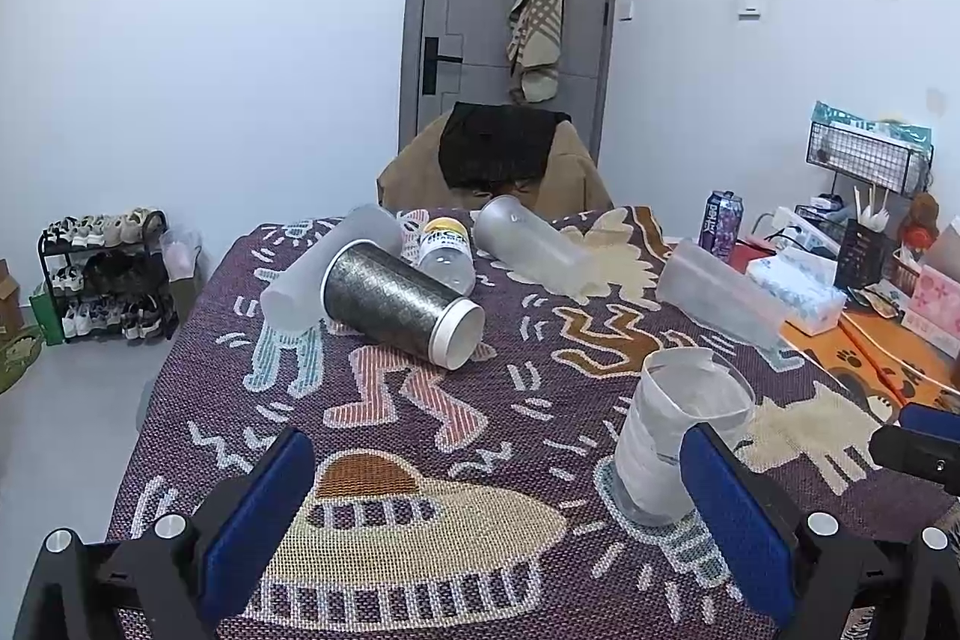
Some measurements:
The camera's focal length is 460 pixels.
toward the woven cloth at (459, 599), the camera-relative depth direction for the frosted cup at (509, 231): closer
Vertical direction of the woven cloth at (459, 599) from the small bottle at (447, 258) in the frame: down
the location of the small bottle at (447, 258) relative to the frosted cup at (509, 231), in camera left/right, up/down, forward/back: 6.9 cm to the left, 4.2 cm down and 8.3 cm back
